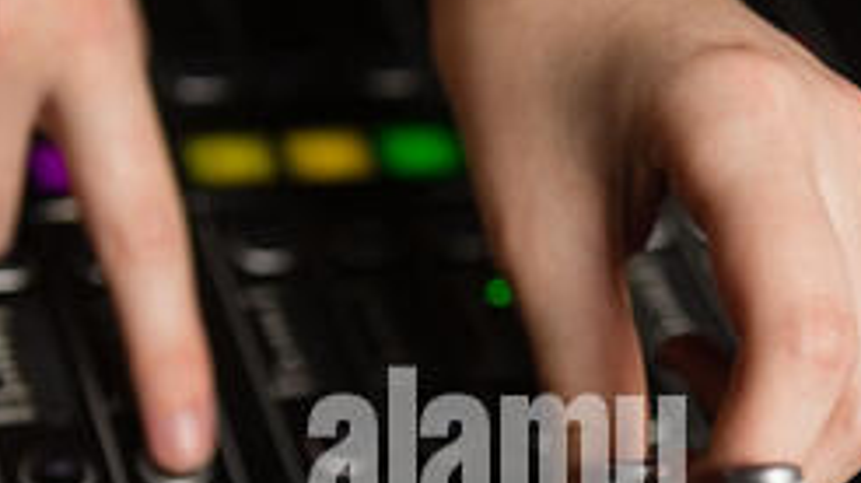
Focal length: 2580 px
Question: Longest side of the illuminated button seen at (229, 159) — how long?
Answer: approx. 1.6 cm

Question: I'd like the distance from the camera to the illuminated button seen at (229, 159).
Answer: approx. 42.5 cm

